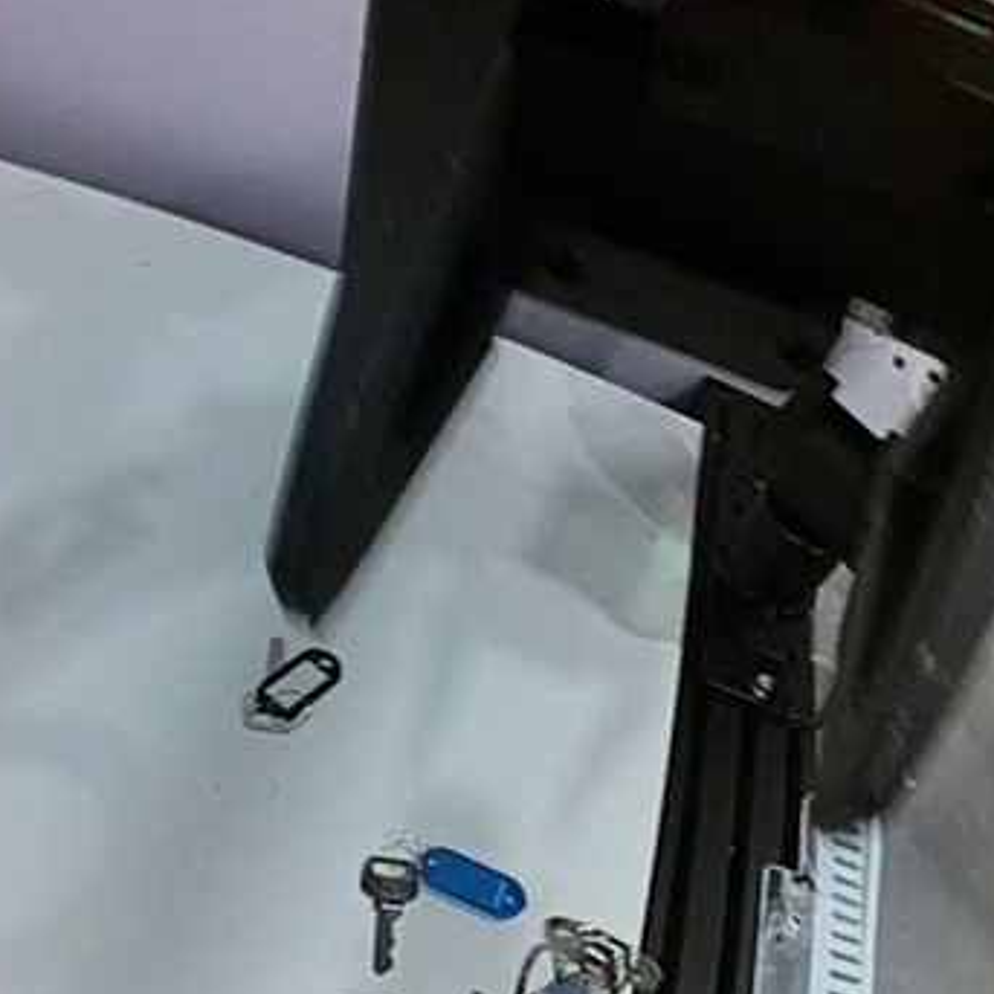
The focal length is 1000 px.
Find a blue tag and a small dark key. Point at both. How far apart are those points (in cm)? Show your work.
Blue tag: at (459, 879), depth ≈ 41.2 cm
Small dark key: at (386, 879), depth ≈ 40.5 cm
Difference across the image ≈ 3.1 cm
Depth difference = 41.2 - 40.5 = 0.7 cm
Distance = √(difference across the image² + depth difference²) = √(3.1² + 0.7²) = 3.2 cm
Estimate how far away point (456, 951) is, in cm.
39.2
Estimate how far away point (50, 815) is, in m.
0.382
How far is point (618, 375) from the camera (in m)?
0.732
